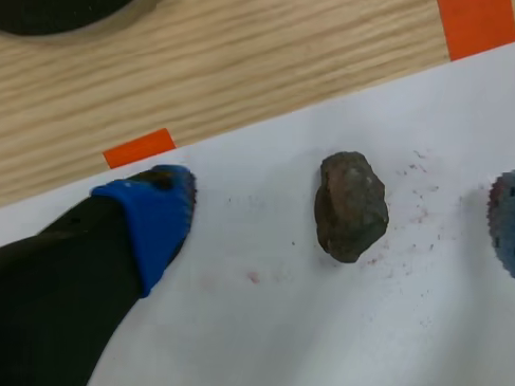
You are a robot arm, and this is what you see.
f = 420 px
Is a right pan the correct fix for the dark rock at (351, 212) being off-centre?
yes
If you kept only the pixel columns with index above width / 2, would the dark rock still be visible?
yes
